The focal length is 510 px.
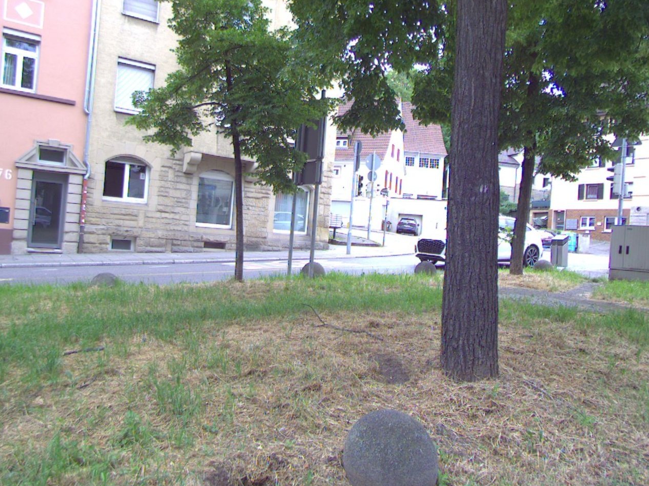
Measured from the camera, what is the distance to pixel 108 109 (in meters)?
16.3

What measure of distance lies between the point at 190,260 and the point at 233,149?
7533mm

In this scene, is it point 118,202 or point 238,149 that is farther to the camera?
point 118,202

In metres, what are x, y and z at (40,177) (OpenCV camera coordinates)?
(-9.19, -2.02, 15.50)

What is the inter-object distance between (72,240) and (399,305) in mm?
13155

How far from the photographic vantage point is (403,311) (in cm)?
632

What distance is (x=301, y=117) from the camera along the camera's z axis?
8852mm

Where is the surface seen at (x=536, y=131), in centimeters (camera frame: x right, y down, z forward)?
(474, -243, 1191)

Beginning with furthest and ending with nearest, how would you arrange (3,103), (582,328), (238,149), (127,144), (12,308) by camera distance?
(127,144), (3,103), (238,149), (582,328), (12,308)

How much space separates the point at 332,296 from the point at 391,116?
7.42 feet

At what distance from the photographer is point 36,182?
15.5 meters

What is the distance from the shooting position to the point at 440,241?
4.18 metres

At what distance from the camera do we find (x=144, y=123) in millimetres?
7883

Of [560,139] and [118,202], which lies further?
[118,202]

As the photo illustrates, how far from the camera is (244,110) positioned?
23.7 ft

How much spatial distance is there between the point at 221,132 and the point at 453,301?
5572 millimetres

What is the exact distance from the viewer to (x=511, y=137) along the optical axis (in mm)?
11492

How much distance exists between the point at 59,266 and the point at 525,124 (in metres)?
11.5

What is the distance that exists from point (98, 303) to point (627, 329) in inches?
241

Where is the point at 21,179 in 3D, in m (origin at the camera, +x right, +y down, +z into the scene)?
(-9.47, -1.88, 14.88)

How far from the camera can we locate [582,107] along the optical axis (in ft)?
34.2

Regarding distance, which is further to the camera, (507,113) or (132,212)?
(132,212)

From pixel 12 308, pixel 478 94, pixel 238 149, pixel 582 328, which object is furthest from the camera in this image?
pixel 238 149
